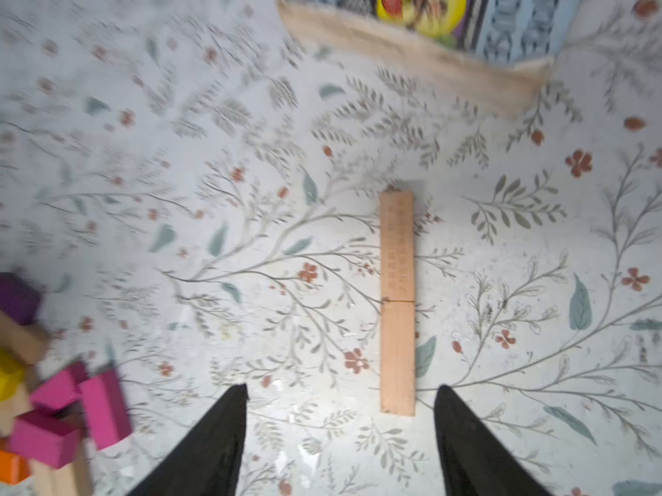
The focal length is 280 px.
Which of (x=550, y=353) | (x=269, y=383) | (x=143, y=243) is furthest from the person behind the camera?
(x=143, y=243)

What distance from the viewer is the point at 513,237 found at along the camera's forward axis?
19.5 cm

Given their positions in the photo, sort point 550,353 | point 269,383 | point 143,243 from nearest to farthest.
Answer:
point 550,353 < point 269,383 < point 143,243

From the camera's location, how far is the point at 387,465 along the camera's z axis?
0.213 m

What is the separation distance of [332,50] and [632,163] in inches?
9.20

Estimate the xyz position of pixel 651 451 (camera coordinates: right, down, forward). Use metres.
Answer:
(0.203, 0.120, 0.170)

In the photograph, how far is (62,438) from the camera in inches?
10.45

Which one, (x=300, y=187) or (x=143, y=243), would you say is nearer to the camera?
(x=300, y=187)

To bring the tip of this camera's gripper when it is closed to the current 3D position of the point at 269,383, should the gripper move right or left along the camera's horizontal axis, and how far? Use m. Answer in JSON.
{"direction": "left", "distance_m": 0.057}

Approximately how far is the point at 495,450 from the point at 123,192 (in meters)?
0.354

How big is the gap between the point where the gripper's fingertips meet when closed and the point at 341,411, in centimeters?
14.8

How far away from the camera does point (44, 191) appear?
32.5 centimetres

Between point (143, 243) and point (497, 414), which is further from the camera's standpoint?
point (143, 243)

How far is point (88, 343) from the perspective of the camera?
11.76 inches

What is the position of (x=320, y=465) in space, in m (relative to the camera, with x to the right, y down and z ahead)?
(-0.008, 0.163, 0.228)

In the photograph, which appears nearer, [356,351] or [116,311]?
[356,351]

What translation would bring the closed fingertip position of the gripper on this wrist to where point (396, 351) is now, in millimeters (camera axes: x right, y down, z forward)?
(43, 20, 104)

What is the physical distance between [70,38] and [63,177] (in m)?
0.151

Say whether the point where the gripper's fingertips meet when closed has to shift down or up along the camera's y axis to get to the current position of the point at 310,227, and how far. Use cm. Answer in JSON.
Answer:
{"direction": "up", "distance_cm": 6.5}

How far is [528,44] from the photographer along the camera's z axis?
167 millimetres

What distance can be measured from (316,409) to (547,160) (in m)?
0.248

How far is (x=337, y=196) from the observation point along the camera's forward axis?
0.232 metres

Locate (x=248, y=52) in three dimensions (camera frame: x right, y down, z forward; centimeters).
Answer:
(-7.6, -17.1, 26.1)

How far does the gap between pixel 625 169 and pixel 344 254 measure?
7.89 inches

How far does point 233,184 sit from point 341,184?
102 millimetres

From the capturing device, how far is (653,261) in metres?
0.172

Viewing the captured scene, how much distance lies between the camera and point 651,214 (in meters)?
0.173
